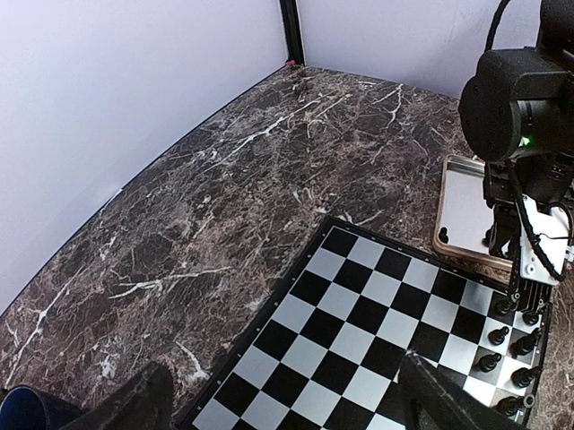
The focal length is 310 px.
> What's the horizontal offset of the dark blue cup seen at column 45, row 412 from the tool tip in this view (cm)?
20.6 cm to the left.
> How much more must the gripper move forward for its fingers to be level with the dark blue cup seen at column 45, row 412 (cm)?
2.6 cm.
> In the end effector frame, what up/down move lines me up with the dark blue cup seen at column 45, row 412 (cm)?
14.0 cm down.
